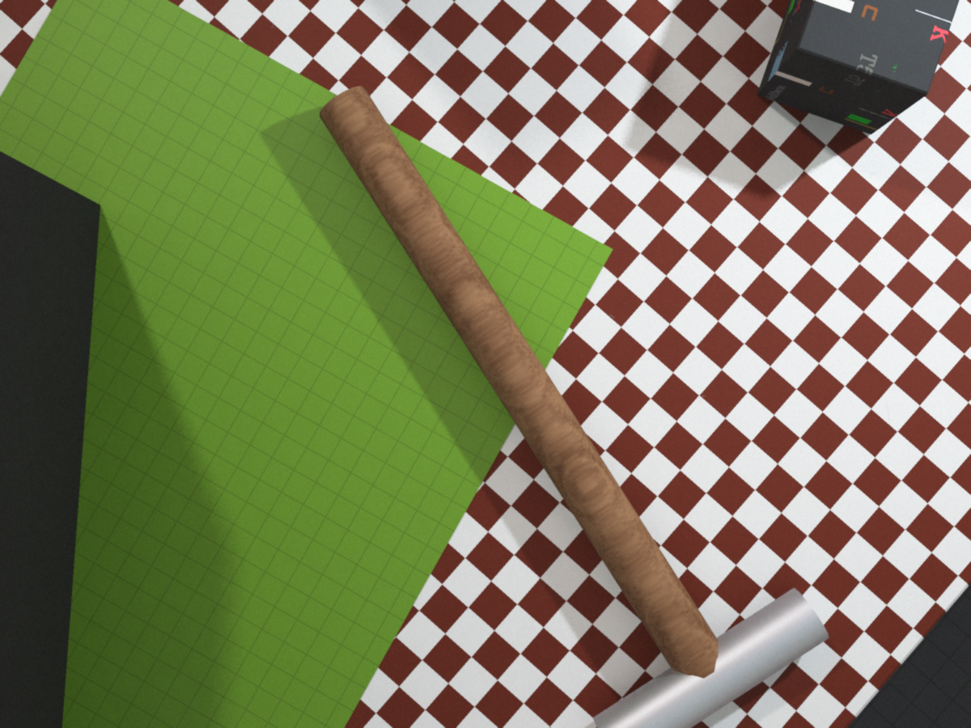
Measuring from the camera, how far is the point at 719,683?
49.2 centimetres

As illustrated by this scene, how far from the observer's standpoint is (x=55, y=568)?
0.497 meters

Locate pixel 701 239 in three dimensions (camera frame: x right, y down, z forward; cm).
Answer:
(10.3, -5.9, 52.8)

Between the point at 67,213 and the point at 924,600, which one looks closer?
the point at 67,213

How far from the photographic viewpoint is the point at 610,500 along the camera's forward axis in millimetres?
497

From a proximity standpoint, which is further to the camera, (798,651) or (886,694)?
(886,694)

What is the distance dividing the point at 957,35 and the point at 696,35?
0.126m

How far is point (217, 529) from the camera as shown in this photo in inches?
20.51

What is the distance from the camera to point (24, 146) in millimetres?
529

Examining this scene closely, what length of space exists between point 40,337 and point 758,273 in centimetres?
32.5

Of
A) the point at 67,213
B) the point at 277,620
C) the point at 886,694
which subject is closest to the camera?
the point at 67,213

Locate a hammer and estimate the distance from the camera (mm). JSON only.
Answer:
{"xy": [571, 454], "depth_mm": 497}

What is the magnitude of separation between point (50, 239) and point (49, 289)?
21mm

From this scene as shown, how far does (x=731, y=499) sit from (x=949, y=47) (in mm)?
242

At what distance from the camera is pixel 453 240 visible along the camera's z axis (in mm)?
505

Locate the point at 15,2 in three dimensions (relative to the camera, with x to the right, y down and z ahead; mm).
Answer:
(-226, -174, 532)

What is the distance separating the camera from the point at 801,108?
0.527 m

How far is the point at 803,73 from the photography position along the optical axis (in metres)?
0.485
